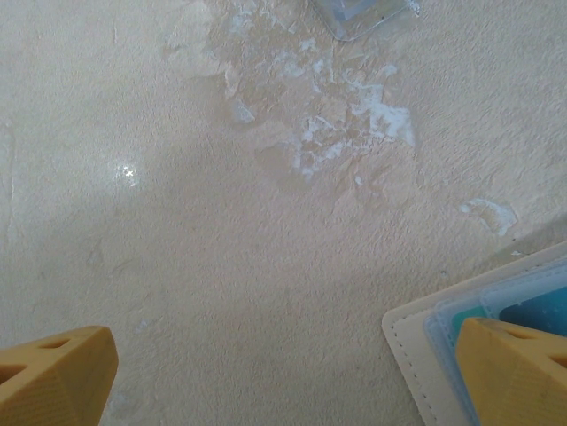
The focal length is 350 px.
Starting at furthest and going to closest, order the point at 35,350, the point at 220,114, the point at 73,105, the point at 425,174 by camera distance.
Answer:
the point at 73,105
the point at 220,114
the point at 425,174
the point at 35,350

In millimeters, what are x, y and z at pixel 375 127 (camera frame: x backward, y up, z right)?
(-117, 28, 32)

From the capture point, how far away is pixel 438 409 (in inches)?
3.87

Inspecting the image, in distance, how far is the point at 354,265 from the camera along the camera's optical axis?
0.112 m

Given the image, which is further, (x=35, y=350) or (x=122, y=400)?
(x=122, y=400)

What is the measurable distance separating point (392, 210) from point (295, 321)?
1.90 inches

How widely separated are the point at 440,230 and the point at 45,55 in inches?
7.65

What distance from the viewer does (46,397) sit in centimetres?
7.0

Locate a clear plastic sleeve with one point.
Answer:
(363,13)

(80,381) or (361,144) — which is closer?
(80,381)

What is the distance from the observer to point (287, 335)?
11.4cm

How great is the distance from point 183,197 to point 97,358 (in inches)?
2.51

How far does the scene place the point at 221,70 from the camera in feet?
0.452

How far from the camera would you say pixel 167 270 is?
13.1 cm

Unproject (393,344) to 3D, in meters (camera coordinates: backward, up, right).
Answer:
(-0.105, -0.041, 0.035)

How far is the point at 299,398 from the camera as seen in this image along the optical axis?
110 mm

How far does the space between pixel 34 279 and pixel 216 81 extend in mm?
116

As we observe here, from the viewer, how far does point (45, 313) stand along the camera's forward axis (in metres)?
0.143
